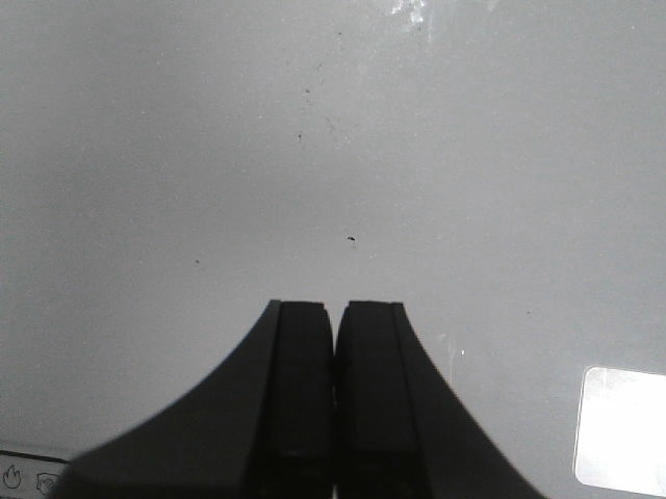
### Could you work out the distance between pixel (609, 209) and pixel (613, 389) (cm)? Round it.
Roughly 7 cm in a straight line.

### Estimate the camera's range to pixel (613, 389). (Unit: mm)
Looks like 211 mm.

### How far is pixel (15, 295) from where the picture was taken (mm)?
Estimated at 254 mm.

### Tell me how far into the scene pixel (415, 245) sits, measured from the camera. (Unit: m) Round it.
The depth is 0.22 m.

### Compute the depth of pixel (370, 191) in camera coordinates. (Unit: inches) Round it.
Looks like 9 in.

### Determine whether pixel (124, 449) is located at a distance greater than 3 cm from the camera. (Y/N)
Y

